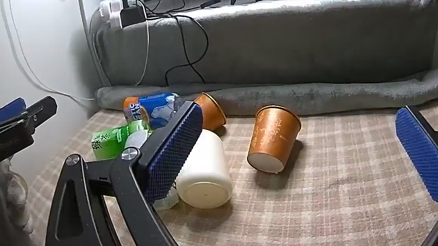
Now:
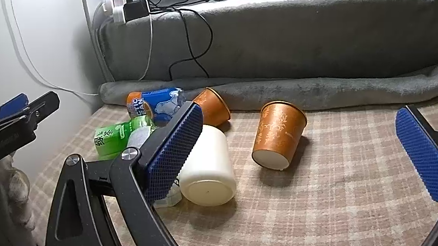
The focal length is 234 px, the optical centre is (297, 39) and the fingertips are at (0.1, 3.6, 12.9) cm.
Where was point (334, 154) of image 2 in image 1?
[329, 158]
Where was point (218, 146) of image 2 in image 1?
[214, 150]
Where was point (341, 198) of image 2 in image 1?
[336, 200]
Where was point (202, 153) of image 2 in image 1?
[199, 156]
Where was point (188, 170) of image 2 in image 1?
[186, 173]
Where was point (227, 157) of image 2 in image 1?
[223, 161]
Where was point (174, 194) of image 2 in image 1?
[171, 197]
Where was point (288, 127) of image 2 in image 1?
[282, 131]
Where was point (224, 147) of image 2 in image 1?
[220, 151]
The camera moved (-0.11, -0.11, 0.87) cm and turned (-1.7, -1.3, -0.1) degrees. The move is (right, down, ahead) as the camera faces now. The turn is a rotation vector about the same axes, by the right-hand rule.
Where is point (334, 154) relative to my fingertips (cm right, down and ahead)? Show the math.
Same point in image 1: (329, 158)
Lens distortion: too large to triangulate
Depth: about 31.3 cm
Right of the camera: about 5.5 cm
Down from the camera: about 17.1 cm
From the fingertips = (right, down, depth) - fingertips = (5.5, 17.1, 31.3) - (0.1, 3.6, 12.9) = (5.4, 13.5, 18.4) cm
Between the fingers? no
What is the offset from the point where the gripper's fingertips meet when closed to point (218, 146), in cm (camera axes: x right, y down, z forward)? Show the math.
Same point in image 1: (214, 150)
Lens distortion: too large to triangulate
Depth: about 27.0 cm
Right of the camera: about -10.4 cm
Down from the camera: about 14.0 cm
From the fingertips = (right, down, depth) - fingertips = (-10.4, 14.0, 27.0) - (0.1, 3.6, 12.9) = (-10.5, 10.4, 14.1) cm
Between the fingers? no
